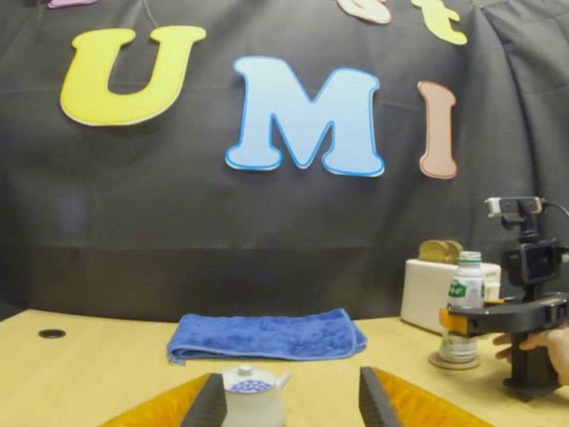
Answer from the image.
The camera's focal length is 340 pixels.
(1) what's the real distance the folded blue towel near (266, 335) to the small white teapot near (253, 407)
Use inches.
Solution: 11.3 in
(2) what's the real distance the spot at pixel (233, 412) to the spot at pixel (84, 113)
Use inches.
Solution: 30.3 in
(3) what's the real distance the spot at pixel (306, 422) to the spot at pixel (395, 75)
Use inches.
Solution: 38.1 in
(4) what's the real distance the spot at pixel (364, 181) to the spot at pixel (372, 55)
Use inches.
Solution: 17.6 in
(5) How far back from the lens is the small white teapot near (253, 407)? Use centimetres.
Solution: 29.3 cm
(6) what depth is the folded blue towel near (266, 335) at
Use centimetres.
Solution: 57.7 cm
